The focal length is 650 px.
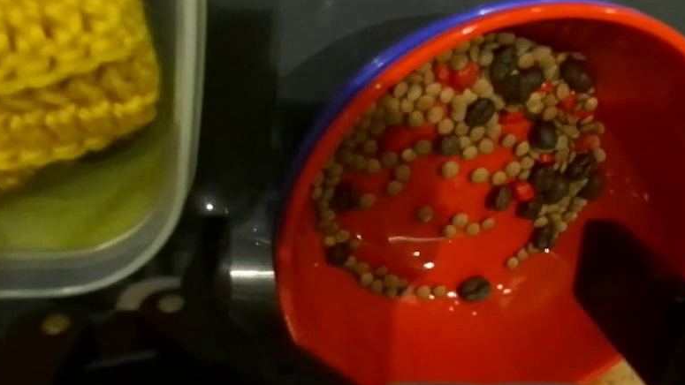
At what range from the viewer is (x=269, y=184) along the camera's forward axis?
0.224 metres

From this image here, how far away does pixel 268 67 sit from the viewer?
204 millimetres

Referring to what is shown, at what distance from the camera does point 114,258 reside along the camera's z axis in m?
0.148

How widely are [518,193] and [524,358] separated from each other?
0.195 feet

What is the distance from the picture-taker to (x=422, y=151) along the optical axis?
0.216m

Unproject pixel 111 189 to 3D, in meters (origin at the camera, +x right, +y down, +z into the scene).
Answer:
(-0.063, -0.001, 0.172)

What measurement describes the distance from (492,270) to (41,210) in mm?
163

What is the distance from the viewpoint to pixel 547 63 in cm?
20.9

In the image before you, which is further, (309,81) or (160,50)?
(309,81)

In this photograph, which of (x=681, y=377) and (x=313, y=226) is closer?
(x=681, y=377)

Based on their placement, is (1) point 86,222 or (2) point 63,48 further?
(1) point 86,222

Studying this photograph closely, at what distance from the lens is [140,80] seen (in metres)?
0.139

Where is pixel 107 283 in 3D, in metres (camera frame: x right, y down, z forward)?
(-0.054, 0.021, 0.145)

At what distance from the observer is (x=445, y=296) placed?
0.825 ft

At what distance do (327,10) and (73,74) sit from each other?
0.300ft

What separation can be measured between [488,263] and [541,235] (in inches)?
0.86

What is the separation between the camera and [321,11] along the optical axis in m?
0.199

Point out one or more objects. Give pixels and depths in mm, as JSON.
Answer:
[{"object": "plastic tub", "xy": [180, 149], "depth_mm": 137}, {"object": "blue bowl", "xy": [379, 62], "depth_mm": 165}, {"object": "red bowl", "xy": [428, 212], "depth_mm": 229}]
